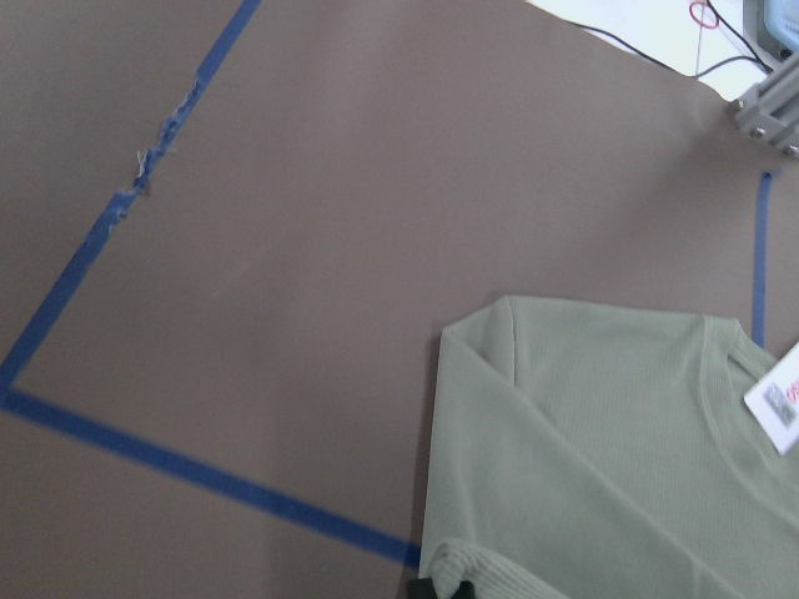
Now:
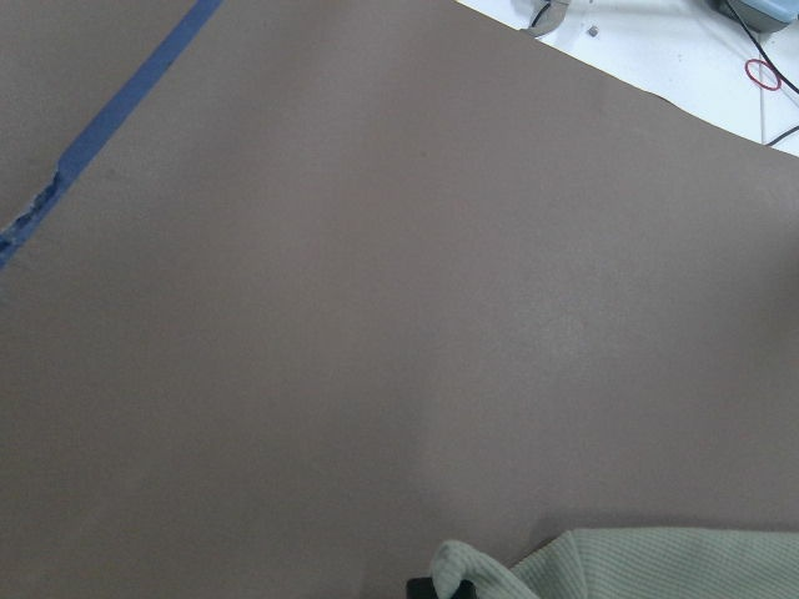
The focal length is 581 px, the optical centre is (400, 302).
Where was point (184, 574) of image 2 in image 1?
[293, 300]
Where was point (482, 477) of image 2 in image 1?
[456, 266]
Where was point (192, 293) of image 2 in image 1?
[283, 156]
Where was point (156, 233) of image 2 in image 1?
[258, 119]
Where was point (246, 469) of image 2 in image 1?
[322, 252]
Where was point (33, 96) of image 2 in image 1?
[174, 31]
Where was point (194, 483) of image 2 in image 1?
[294, 257]
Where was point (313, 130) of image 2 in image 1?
[350, 55]
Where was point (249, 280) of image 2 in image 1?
[315, 149]
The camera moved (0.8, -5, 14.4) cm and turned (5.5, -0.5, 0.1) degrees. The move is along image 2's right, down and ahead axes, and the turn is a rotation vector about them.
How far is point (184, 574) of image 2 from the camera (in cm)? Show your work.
In image 1: (293, 300)
Lens distortion: small
Corrected for the turn = (293, 300) rotated by (-5.5, 0.5, -0.1) degrees = (298, 356)
Shift in y = 356 - 574 = -218 px
Pixels from centre = 356 - 302 = 54 px
Depth = (focal length * move down - pixels from centre * move ahead) / shift = (581 * (-5) - 54 * 14.4) / (-218) = (-2905 - 777.6) / (-218) = -3682.6 / (-218) = 16.9 cm
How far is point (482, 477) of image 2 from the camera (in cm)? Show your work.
In image 1: (456, 266)
Lens distortion: small
Corrected for the turn = (456, 266) rotated by (-5.5, 0.5, -0.1) degrees = (461, 322)
Shift in y = 322 - 477 = -155 px
Pixels from centre = 322 - 302 = 20 px
Depth = (focal length * move down - pixels from centre * move ahead) / shift = (581 * (-5) - 20 * 14.4) / (-155) = (-2905 - 288) / (-155) = -3193 / (-155) = 20.6 cm
